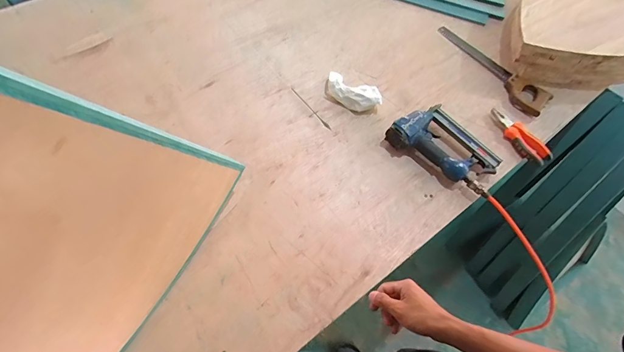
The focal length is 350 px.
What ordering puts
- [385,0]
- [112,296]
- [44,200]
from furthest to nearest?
[385,0]
[112,296]
[44,200]

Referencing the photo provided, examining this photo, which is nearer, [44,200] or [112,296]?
[44,200]

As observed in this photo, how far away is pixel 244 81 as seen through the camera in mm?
902

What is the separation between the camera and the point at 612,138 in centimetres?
86.6

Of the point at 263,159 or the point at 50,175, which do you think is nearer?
the point at 50,175

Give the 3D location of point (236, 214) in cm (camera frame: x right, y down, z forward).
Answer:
(-15.5, 7.8, 71.2)

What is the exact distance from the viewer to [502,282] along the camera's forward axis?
50.59 inches

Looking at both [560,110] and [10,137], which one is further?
[560,110]

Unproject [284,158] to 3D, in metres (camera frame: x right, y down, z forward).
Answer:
(-0.062, -0.041, 0.790)

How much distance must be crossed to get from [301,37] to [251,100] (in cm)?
28.8

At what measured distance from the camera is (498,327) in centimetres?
144.5

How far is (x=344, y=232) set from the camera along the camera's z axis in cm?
71.0

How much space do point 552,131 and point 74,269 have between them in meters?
1.002

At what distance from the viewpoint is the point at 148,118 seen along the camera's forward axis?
824 mm

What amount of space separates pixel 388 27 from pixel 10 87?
0.914 m

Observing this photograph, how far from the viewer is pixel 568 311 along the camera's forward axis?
139.1 centimetres

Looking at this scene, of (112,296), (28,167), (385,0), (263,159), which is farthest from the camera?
(385,0)

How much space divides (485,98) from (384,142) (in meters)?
0.322

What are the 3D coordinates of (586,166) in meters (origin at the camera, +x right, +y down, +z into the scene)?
(0.747, -0.026, 0.939)

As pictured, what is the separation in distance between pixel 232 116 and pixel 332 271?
44.2 cm

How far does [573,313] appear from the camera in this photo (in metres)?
1.385

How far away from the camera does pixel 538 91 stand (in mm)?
893

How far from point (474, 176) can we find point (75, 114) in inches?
28.50
